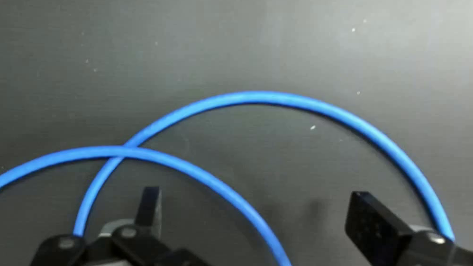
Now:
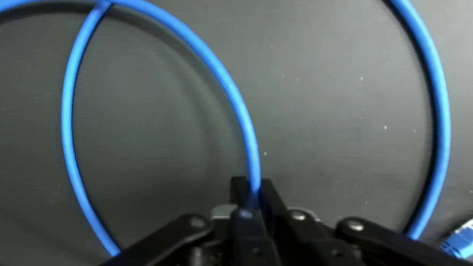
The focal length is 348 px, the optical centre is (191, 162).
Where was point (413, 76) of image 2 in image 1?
[416, 207]
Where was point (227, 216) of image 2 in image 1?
on the gripper
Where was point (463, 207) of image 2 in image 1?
out of view
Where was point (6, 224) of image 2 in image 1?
out of view
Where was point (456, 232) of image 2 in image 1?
out of view
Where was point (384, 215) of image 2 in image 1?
out of view
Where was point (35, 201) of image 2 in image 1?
out of view
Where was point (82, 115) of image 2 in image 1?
out of view
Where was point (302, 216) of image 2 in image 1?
on the gripper
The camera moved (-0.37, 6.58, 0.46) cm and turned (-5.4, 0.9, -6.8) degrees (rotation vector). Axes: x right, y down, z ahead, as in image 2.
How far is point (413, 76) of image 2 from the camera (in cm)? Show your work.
Same point in image 1: (416, 207)
Lens distortion: small
Corrected for the turn = (416, 207) rotated by (5.4, -0.9, 6.8) degrees = (401, 199)
Shift in y = 199 - 76 = 123 px
Pixels from centre = 199 - 162 = 37 px
Depth = (focal length × move down - pixels from centre × move ahead) / shift = (348 × 6.58 - 37 × 0.46) / 123 = (2289.84 - 17.02) / 123 = 2272.82 / 123 = 18.5 cm
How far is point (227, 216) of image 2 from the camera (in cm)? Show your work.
Same point in image 1: it moves with the camera, so can't triangulate
Estimated depth ≈ 14.1 cm
